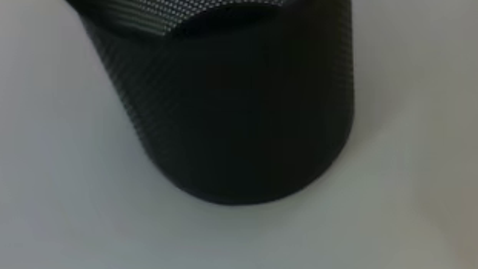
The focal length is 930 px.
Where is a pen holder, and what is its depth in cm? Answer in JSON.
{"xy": [211, 42], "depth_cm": 22.8}
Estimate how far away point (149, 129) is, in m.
0.291
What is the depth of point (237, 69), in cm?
24.3
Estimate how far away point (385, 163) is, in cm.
32.6
